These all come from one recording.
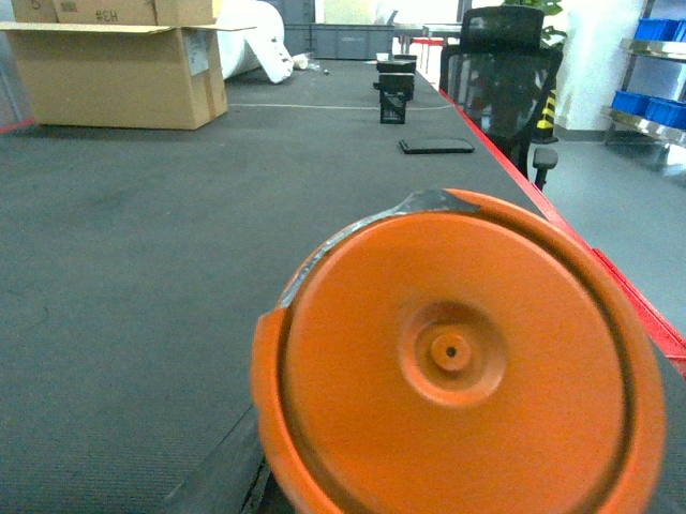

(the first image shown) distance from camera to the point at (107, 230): 64.5 cm
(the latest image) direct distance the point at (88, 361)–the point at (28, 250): 28.9 cm
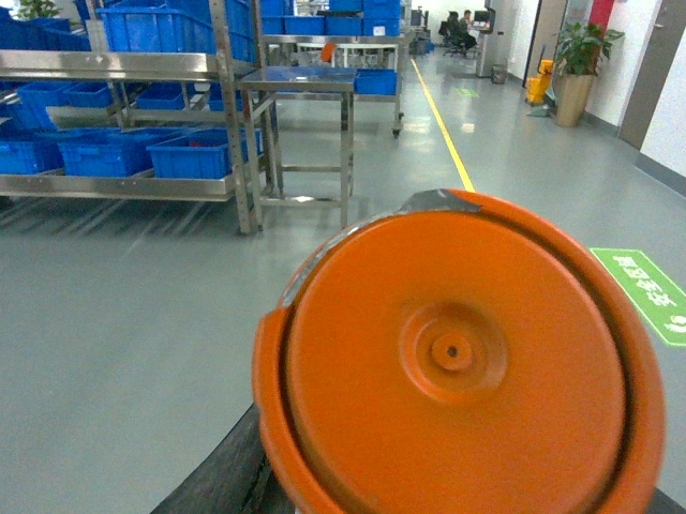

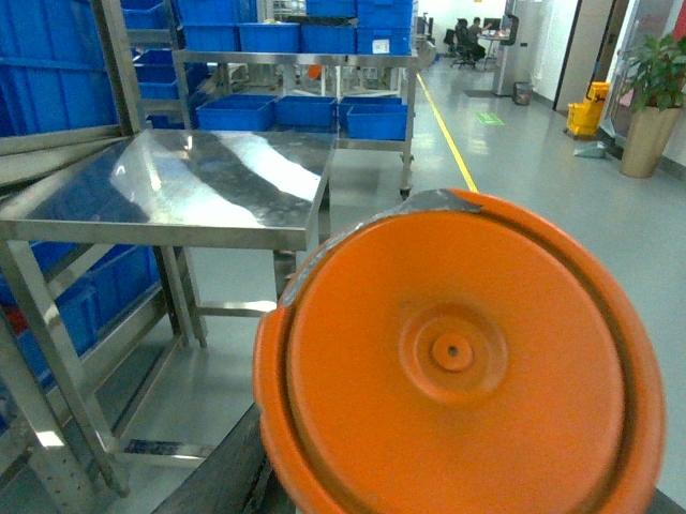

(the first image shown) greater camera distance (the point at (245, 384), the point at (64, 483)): the point at (245, 384)
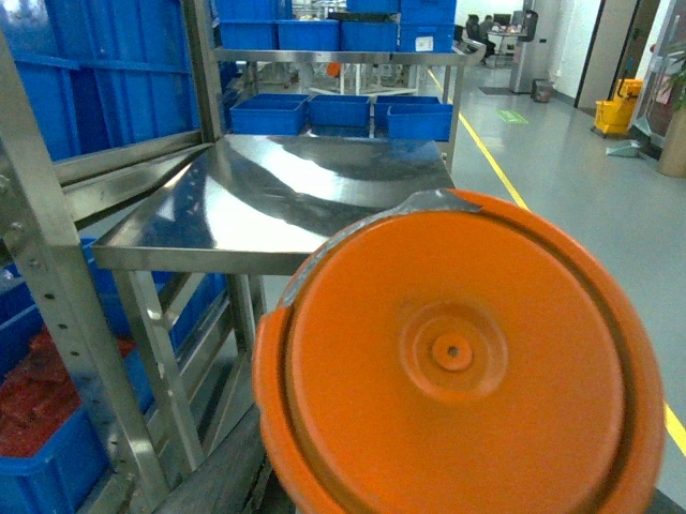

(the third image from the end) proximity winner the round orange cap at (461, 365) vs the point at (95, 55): the round orange cap at (461, 365)
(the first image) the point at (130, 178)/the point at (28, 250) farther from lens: the point at (130, 178)
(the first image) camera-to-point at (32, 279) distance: 52.4 cm
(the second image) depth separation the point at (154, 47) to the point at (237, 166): 36.9 cm
